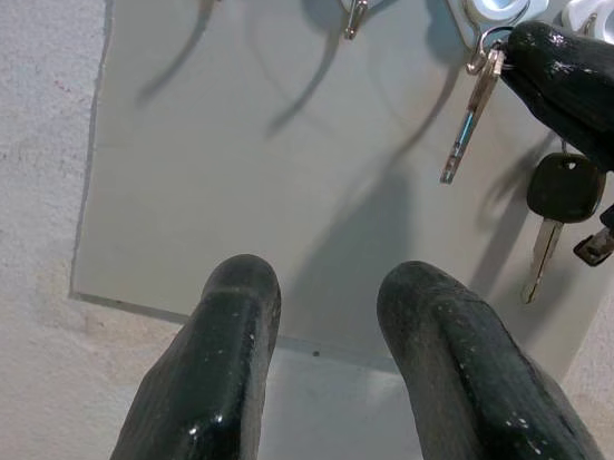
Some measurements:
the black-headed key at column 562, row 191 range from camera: 228 millimetres
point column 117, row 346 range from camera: 258 millimetres
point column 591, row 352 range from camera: 279 millimetres
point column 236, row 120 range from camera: 225 millimetres
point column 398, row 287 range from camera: 96 millimetres
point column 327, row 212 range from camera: 241 millimetres
